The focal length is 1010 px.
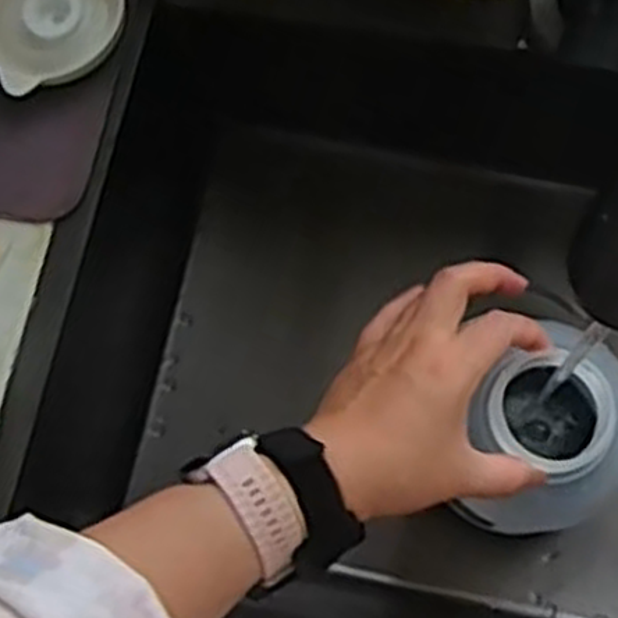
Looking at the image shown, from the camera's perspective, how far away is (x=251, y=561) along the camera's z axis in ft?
1.525

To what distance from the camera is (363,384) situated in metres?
0.514

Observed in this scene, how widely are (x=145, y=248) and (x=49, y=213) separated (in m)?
0.131

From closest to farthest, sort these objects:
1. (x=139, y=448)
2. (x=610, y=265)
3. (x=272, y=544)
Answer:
(x=610, y=265), (x=272, y=544), (x=139, y=448)

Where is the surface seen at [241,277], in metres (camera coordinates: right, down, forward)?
(-0.053, -0.026, 0.813)

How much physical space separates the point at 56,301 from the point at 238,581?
0.761 ft

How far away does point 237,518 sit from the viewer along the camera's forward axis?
17.98 inches

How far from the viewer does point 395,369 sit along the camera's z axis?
50.7 cm

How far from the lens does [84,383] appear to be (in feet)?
2.233

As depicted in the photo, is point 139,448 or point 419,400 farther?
point 139,448

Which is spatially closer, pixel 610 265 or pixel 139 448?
pixel 610 265

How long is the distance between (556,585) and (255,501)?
368 mm

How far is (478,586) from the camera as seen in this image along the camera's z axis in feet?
2.417

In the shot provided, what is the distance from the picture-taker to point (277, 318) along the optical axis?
2.705 feet

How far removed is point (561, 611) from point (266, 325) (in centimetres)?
31.0

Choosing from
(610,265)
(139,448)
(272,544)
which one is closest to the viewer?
(610,265)

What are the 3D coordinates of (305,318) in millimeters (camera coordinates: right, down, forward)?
(-2, 7, 834)

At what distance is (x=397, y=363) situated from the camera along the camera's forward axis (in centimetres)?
50.9

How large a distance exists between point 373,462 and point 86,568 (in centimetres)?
13.8

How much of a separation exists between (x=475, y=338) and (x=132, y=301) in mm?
311

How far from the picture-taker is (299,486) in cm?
47.2

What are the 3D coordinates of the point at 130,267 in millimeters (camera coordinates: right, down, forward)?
(-126, -30, 724)
